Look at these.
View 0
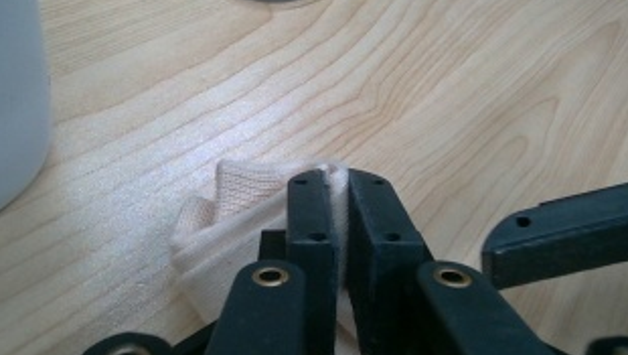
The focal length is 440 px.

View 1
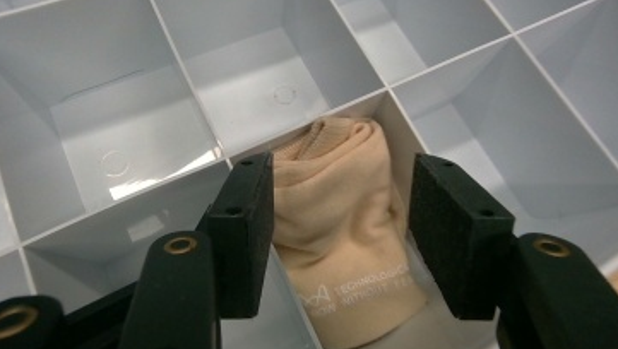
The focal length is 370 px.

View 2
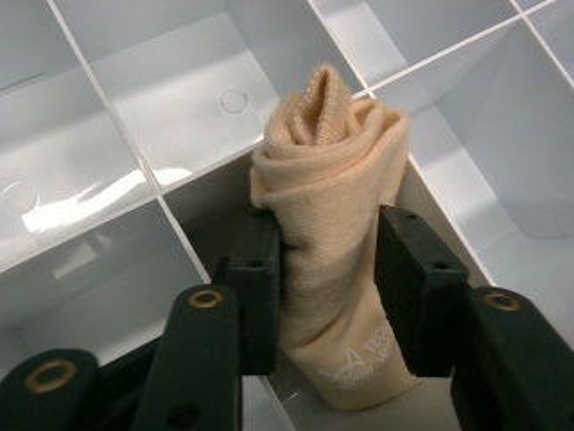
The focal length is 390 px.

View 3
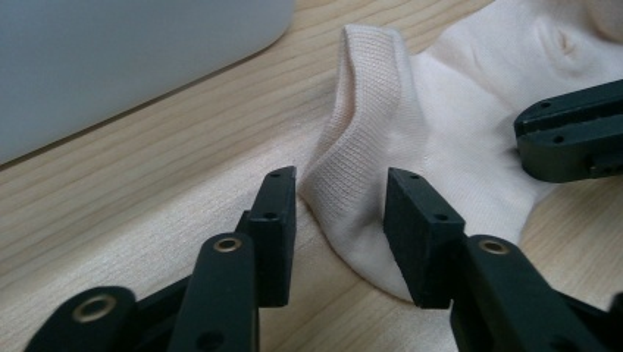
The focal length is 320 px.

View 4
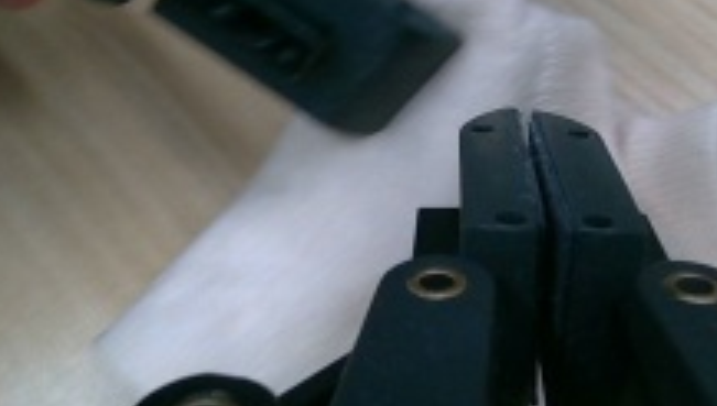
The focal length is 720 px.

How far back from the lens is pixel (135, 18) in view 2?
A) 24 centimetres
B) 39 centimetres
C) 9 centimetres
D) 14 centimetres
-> D
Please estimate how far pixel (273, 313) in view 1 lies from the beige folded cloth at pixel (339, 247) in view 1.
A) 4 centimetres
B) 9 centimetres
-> A
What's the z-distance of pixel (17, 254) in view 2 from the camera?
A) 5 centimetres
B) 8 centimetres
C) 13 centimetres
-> C
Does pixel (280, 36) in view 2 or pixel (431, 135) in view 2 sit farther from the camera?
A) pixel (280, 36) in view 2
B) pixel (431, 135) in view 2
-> B
